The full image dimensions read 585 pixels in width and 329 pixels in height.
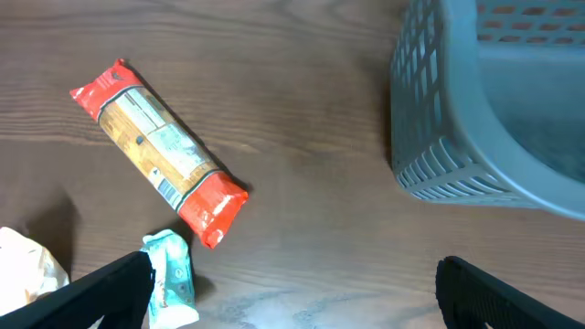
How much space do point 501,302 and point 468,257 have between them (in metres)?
0.39

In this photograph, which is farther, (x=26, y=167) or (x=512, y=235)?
(x=26, y=167)

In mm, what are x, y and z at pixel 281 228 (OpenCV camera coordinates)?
(-17, 87, 403)

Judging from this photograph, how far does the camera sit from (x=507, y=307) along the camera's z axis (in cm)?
6.2

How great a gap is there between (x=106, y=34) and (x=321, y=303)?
1.745ft

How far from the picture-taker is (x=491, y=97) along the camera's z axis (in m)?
0.42

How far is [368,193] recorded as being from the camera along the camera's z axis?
41.3 centimetres

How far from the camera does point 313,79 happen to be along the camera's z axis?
457 mm

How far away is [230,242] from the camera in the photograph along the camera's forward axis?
0.40m

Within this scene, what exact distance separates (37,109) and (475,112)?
0.58 meters

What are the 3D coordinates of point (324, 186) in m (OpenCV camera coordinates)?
(0.043, 0.031, 0.416)

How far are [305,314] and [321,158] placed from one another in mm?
208

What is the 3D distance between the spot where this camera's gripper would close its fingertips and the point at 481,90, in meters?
0.12

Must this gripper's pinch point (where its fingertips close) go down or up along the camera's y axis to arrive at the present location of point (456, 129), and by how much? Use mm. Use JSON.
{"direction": "up", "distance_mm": 51}

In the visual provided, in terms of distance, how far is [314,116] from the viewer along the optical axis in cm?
44.2

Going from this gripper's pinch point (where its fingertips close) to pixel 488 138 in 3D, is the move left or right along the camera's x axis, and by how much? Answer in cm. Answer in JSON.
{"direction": "right", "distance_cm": 9.1}

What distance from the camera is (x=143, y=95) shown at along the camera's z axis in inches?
16.56

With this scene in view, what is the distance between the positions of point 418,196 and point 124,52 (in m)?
0.49

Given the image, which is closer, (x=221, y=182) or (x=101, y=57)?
(x=221, y=182)

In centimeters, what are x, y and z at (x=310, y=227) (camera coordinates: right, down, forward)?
(2.2, 8.4, 40.3)

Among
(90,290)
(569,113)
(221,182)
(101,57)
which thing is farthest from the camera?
(101,57)

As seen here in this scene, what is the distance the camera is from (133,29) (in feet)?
1.59

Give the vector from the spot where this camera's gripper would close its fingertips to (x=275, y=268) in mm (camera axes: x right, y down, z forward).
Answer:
(-23, 103, 296)

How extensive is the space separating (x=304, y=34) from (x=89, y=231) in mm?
432

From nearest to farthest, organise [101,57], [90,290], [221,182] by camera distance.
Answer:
1. [90,290]
2. [221,182]
3. [101,57]

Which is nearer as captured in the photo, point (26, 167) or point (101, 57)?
point (26, 167)

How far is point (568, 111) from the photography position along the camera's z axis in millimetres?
411
